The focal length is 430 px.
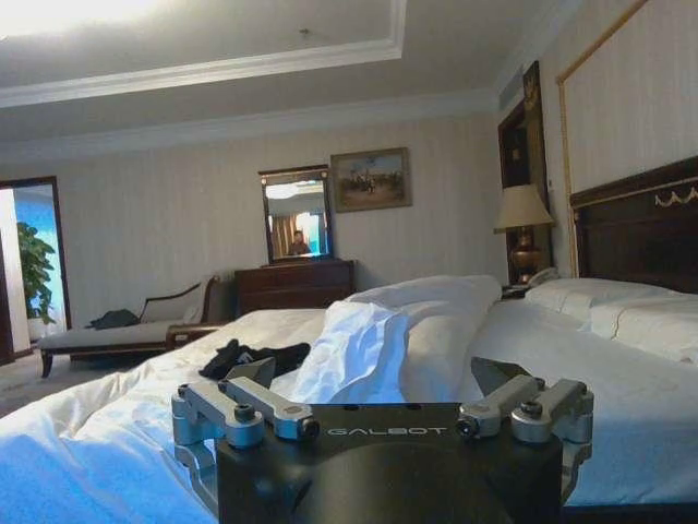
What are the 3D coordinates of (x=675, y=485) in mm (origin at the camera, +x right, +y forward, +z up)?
(594, 781, -399)

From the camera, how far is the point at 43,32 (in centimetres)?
283.7

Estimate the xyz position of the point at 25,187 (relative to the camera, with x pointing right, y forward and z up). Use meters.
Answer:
(-3.638, 4.773, 0.892)

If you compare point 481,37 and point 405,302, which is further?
point 481,37

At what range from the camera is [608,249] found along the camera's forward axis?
90.12 inches

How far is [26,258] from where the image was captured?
5.518 m

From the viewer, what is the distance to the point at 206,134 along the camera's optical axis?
14.808 ft

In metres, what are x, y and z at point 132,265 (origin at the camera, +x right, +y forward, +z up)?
(-2.349, 4.607, 0.013)

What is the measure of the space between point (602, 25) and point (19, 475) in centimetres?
293.8

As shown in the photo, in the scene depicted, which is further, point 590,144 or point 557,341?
point 590,144

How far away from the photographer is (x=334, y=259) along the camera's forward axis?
4.419 m

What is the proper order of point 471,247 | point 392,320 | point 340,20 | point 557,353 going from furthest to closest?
point 471,247 > point 340,20 > point 557,353 > point 392,320

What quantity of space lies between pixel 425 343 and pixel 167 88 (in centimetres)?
350.1

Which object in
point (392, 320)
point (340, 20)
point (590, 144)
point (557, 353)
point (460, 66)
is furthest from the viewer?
point (460, 66)

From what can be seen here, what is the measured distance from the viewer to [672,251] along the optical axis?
1783mm

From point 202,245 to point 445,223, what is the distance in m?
2.549

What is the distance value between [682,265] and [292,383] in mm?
1656

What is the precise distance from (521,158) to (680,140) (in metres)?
2.442

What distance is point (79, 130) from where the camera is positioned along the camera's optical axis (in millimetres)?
4423

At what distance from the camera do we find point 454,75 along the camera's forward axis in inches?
153.51

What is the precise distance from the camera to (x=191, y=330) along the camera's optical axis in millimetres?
2593

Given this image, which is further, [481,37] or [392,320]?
[481,37]

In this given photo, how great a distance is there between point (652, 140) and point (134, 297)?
15.264 feet
